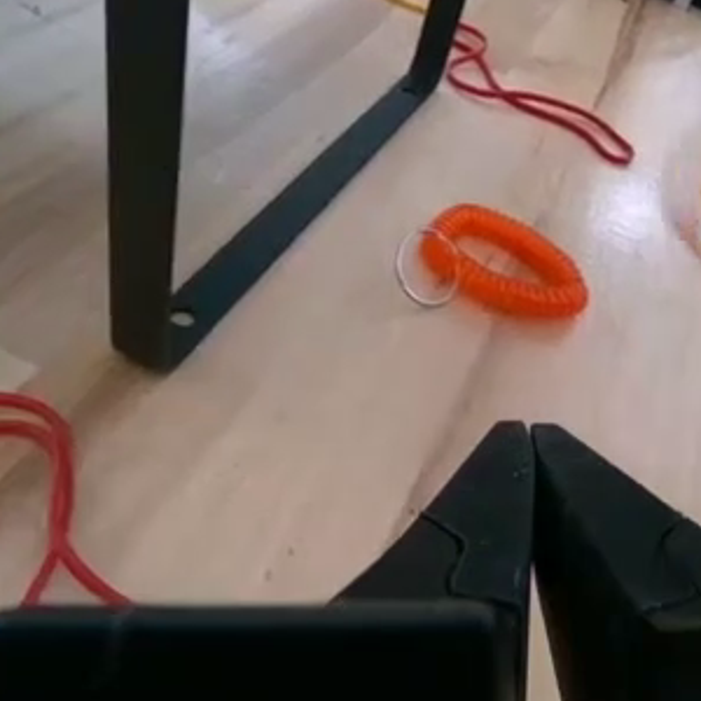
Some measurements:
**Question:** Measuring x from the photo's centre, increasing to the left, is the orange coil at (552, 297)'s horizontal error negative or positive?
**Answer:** negative

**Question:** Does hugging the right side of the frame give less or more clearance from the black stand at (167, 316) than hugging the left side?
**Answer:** more

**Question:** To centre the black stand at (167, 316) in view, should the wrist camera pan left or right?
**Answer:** left

